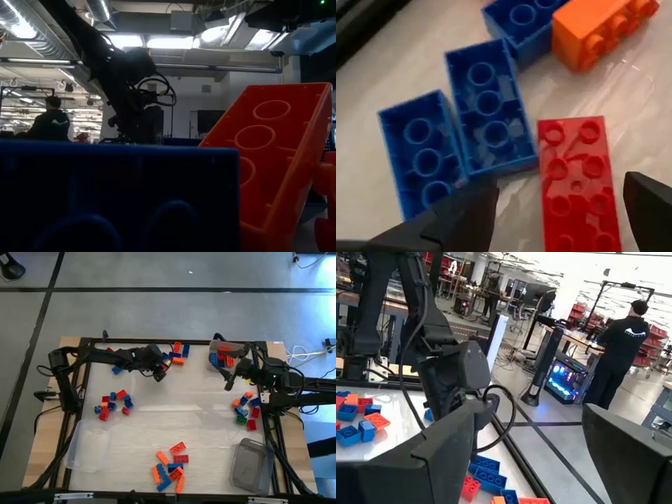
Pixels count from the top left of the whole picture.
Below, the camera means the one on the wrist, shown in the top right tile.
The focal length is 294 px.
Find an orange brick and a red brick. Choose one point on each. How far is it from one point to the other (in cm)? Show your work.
Orange brick: pixel (609, 19), depth ≈ 13.9 cm
Red brick: pixel (580, 187), depth ≈ 12.7 cm
Difference across the image ≈ 8.0 cm
Depth difference = 13.9 - 12.7 = 1.2 cm
Total distance = sqrt(difference across the image^2 + depth difference^2) = sqrt(8.0^2 + 1.2^2) = 8.1 cm
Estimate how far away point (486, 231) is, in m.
0.09
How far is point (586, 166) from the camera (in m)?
0.13
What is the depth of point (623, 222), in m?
0.14
